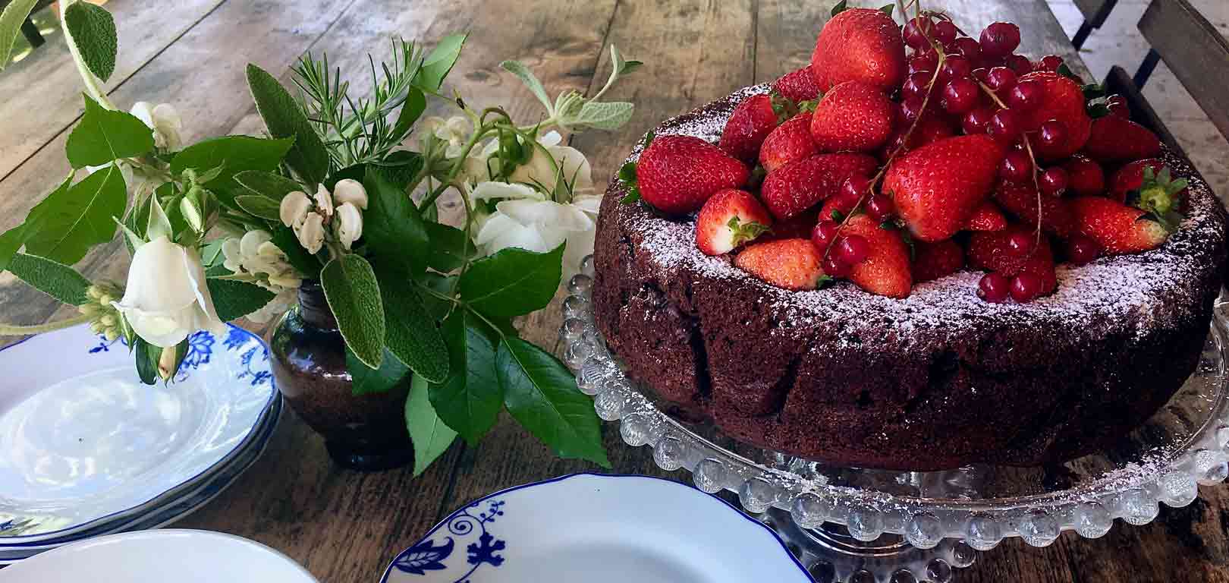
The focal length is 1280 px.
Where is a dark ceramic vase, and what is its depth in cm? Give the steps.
Position in the image: (333, 394)
Endpoints: (287, 313), (390, 467)
Size in the image = sqrt((390 - 287)**2 + (467 - 313)**2) = 185 px
True size ~ 7.8 cm
Distance = focal length * true size / size in the image = 1280 * 7.8 / 185 = 54.0 cm
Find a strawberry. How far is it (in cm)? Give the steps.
Position in the image: (943, 184)
Endpoints: (900, 215), (998, 143)
Size in the image = sqrt((998 - 900)**2 + (215 - 143)**2) = 122 px
True size ~ 4.7 cm
Distance = focal length * true size / size in the image = 1280 * 4.7 / 122 = 49.3 cm
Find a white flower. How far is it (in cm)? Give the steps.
Position in the image: (168, 294)
Endpoints: (150, 241), (180, 341)
Size in the image = sqrt((180 - 150)**2 + (341 - 241)**2) = 104 px
True size ~ 3.5 cm
Distance = focal length * true size / size in the image = 1280 * 3.5 / 104 = 43.1 cm
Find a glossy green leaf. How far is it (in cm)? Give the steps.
Position in the image: (469, 379)
Endpoints: (466, 310), (471, 444)
Size in the image = sqrt((471 - 466)**2 + (444 - 310)**2) = 134 px
True size ~ 5.3 cm
Distance = focal length * true size / size in the image = 1280 * 5.3 / 134 = 50.6 cm
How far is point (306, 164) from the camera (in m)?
0.469
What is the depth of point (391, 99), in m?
0.510
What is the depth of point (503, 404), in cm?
52.4
